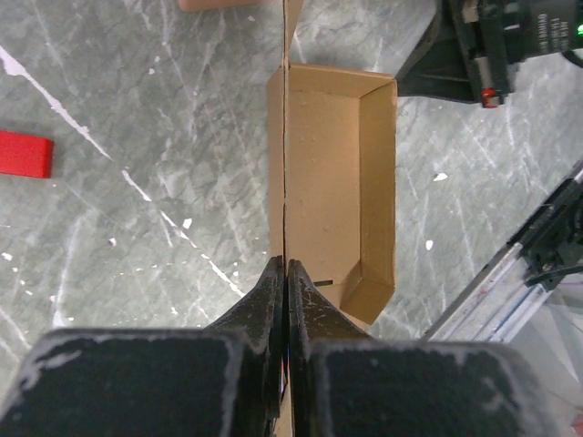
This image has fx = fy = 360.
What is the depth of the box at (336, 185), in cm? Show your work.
Physical span: about 10.6 cm
Endpoints: (270, 185), (394, 185)
Span in the image = 394 - 270 = 124 px
Depth = focal length * physical span / span in the image = 360 * 10.6 / 124 = 30.8 cm
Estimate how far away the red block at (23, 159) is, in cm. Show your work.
Physical span: about 2.8 cm
Endpoints: (22, 175), (27, 135)
Span in the image = sqrt((27 - 22)^2 + (175 - 135)^2) = 40 px
Depth = focal length * physical span / span in the image = 360 * 2.8 / 40 = 25.2 cm
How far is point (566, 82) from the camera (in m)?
0.412
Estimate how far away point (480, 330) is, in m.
0.406
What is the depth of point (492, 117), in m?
0.382
